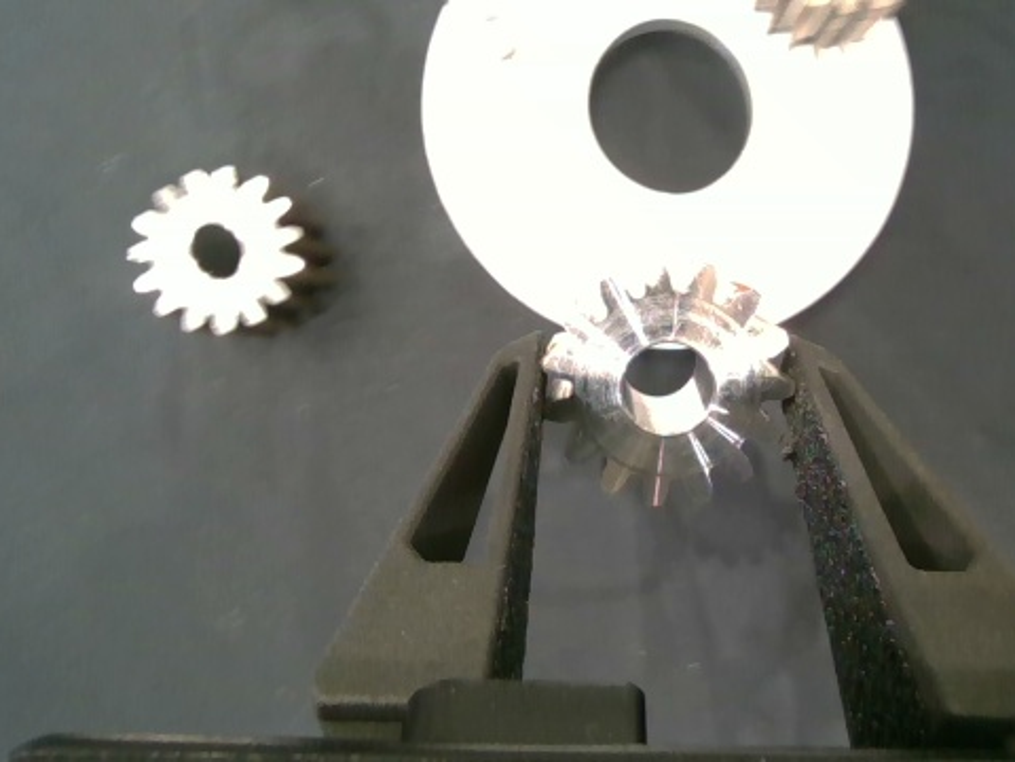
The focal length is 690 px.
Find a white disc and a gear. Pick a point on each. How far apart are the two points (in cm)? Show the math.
White disc: at (559, 223), depth: about 19.4 cm
Gear: at (227, 257), depth: about 18.0 cm
Gap across the image: about 8.8 cm
Depth gap = 19.4 - 18.0 = 1.4 cm
Total distance = sqrt(gap across the image^2 + depth gap^2) = sqrt(8.8^2 + 1.4^2) = 8.9 cm
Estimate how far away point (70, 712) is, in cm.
19.9
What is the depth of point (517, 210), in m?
0.194
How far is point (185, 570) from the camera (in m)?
0.200
